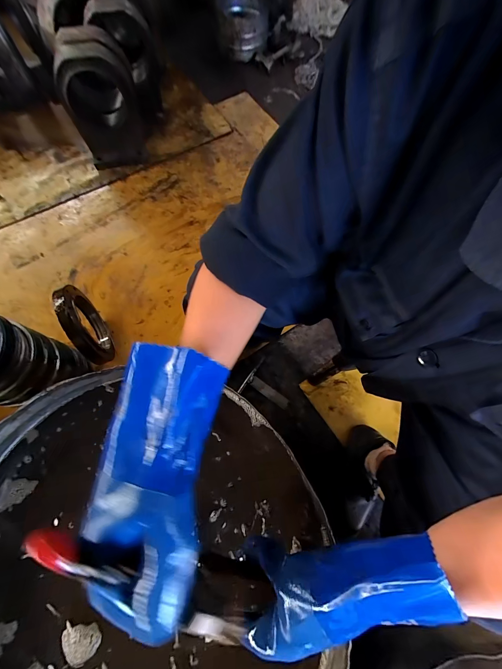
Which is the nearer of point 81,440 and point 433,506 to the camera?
point 433,506

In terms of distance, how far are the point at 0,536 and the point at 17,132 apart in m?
1.447

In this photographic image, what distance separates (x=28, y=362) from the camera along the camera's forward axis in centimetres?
56.6

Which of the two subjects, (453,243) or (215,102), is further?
(215,102)

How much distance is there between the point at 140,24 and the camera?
116.4 cm

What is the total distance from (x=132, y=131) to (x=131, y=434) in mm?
1238

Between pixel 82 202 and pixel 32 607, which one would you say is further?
pixel 82 202

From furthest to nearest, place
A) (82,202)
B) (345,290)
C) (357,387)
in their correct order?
(82,202)
(357,387)
(345,290)

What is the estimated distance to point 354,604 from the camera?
249 mm

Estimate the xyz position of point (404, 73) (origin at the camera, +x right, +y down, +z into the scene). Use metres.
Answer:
(0.080, -0.136, 0.145)

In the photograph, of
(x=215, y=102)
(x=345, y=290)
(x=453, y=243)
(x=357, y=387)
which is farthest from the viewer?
(x=215, y=102)

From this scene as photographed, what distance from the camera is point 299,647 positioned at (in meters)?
0.264

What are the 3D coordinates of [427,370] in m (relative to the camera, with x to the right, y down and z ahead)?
(0.186, 0.038, 0.290)

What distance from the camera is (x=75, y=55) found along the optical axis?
2.704 ft

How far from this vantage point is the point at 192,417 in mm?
242

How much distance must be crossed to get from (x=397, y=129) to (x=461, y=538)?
36.3cm

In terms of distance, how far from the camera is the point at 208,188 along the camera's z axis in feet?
3.733

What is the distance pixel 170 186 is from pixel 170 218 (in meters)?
0.190

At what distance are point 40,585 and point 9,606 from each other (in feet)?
0.140

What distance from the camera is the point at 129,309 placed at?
0.896m

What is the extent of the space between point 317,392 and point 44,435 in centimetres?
66.4

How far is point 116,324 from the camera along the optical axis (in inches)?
34.39

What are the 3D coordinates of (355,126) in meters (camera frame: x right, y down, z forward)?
(0.066, -0.131, 0.174)
